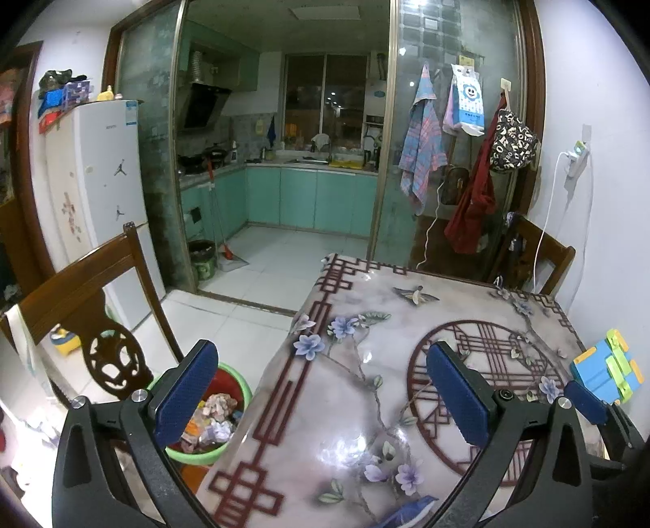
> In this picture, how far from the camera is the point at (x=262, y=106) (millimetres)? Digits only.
2655
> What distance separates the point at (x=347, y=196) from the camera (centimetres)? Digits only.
253.2
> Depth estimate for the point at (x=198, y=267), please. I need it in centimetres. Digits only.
180.1
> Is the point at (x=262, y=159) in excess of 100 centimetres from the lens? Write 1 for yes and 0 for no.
1
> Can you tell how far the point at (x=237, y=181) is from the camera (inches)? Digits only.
96.8
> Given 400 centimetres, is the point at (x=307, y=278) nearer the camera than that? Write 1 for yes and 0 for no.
1
